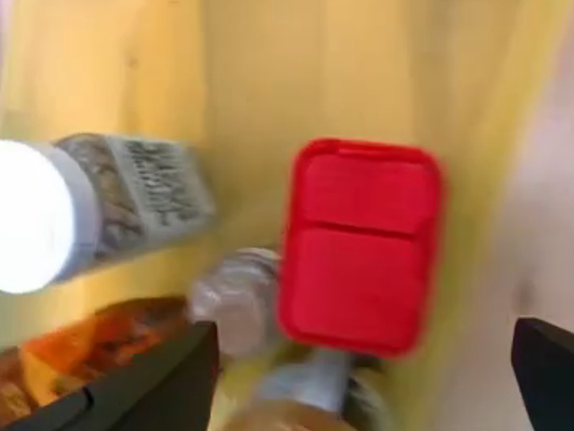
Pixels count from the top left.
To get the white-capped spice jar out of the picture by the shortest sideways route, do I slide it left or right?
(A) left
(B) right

A

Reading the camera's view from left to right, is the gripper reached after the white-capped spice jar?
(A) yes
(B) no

A

